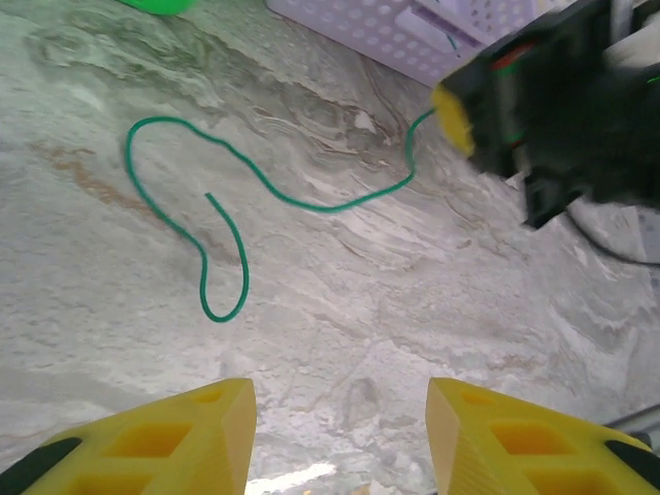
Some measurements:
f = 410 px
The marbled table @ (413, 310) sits 13 in from the camera.
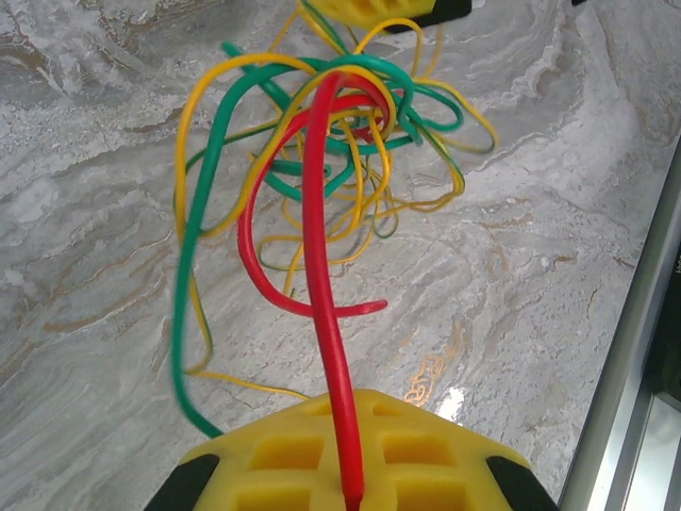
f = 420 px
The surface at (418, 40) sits 11 in from the camera.
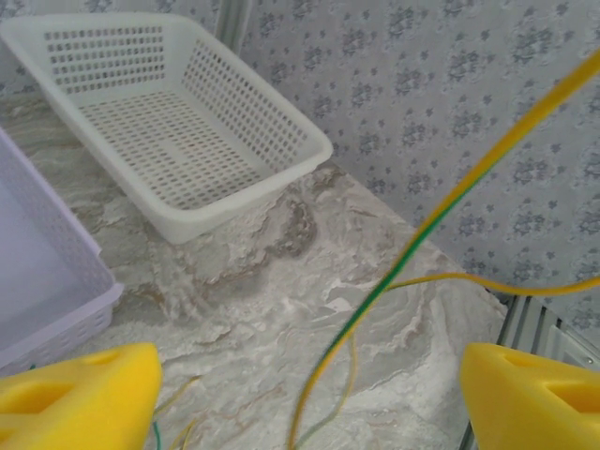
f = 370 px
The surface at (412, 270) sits 22 in from the camera.
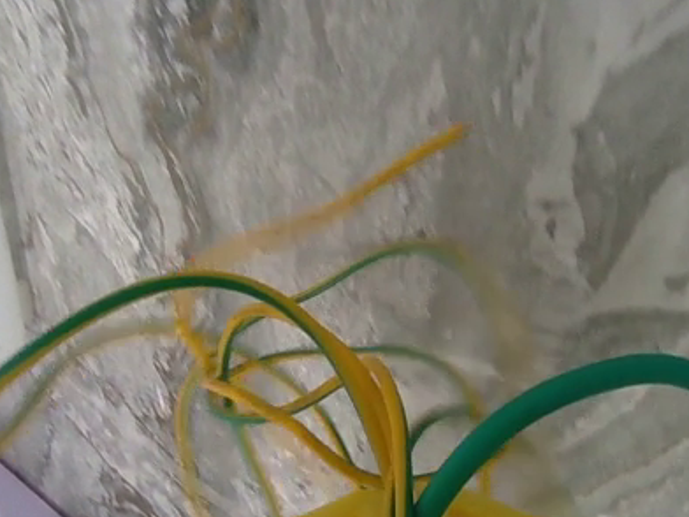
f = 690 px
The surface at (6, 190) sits 8 in from the camera.
